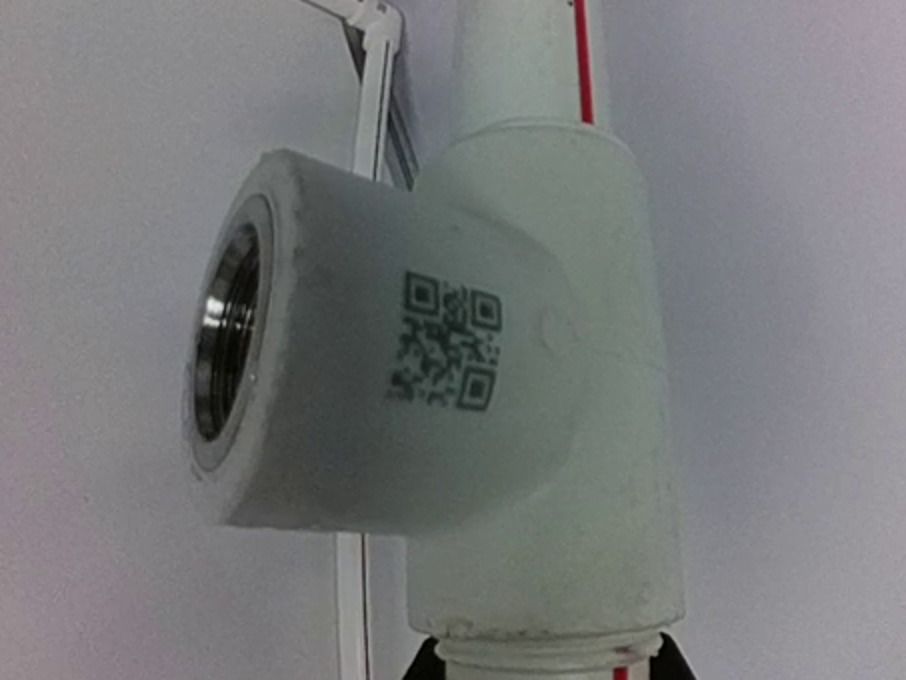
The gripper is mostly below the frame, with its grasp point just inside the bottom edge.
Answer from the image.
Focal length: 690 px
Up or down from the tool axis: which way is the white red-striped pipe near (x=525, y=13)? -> up
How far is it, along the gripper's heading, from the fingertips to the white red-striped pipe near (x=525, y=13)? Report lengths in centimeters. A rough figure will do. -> 4 cm
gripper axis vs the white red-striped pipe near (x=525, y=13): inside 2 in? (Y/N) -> N
